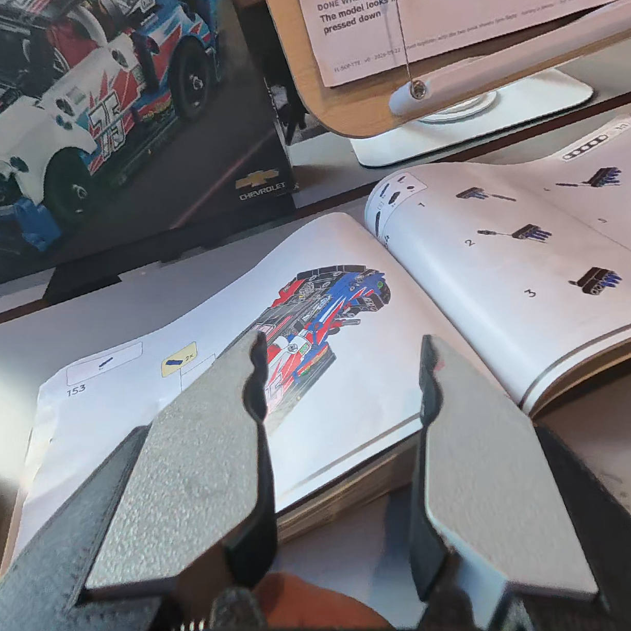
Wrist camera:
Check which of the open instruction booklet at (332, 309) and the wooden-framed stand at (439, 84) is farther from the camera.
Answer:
the wooden-framed stand
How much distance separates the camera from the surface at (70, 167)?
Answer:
approximately 41.0 centimetres
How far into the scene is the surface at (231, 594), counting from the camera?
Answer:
approximately 5.6 centimetres
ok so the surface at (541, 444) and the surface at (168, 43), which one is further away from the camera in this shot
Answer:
the surface at (168, 43)
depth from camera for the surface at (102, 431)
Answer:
approximately 25.1 centimetres
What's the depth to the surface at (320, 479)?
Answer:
approximately 15.9 centimetres
